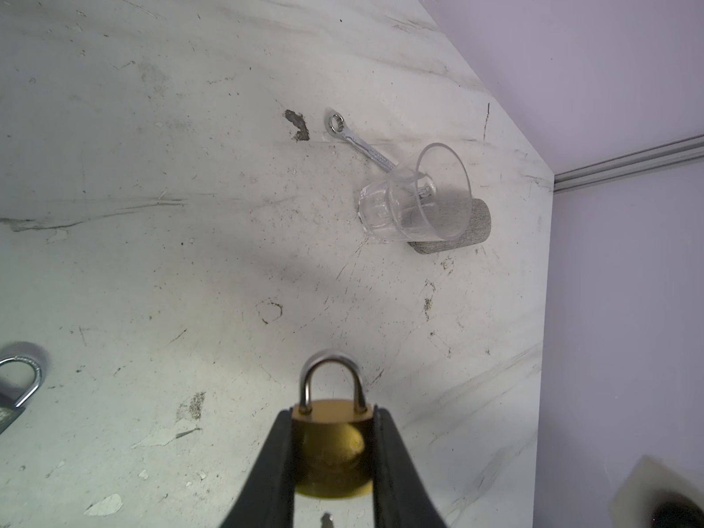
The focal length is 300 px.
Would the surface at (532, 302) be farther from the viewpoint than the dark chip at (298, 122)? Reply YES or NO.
YES

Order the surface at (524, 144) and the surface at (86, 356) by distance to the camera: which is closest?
the surface at (86, 356)

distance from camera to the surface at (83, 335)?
~0.180 meters

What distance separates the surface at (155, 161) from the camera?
~0.211 meters

